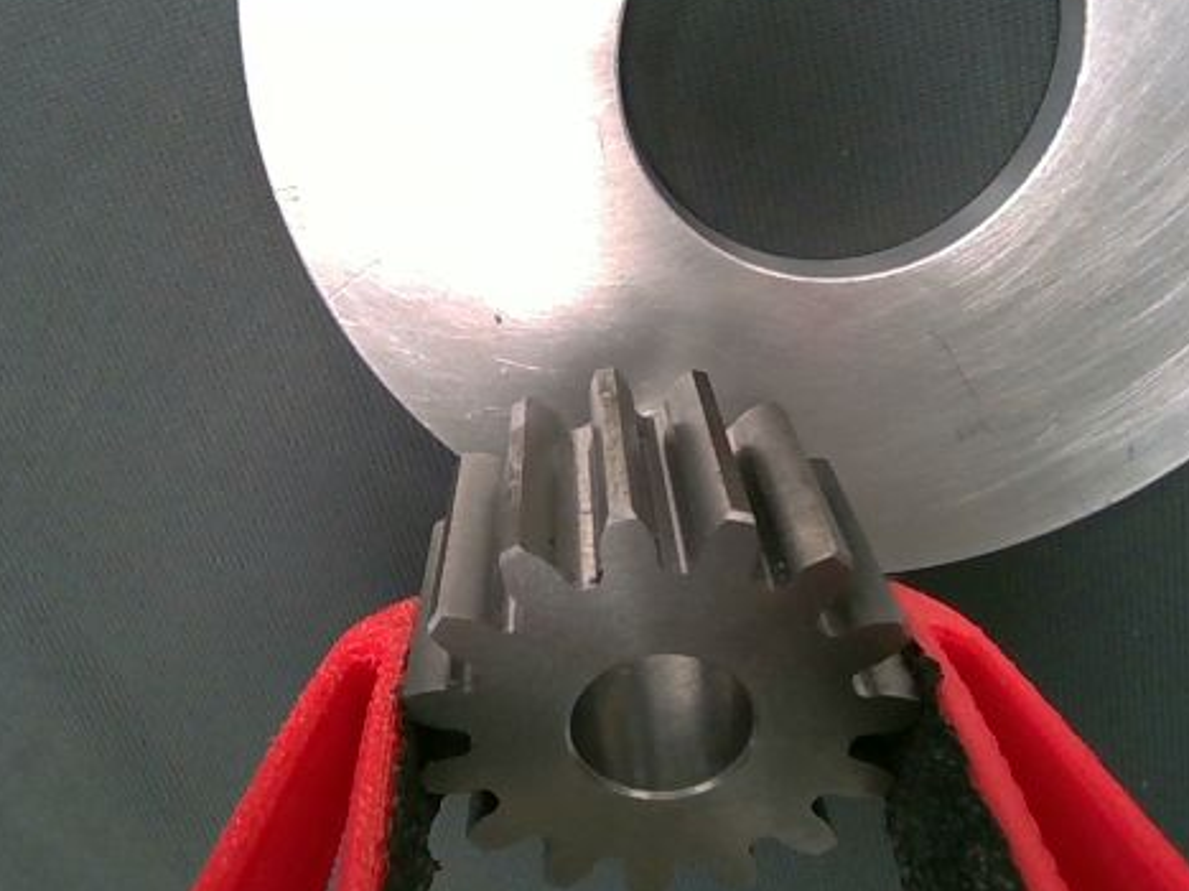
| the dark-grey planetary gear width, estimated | 39 mm |
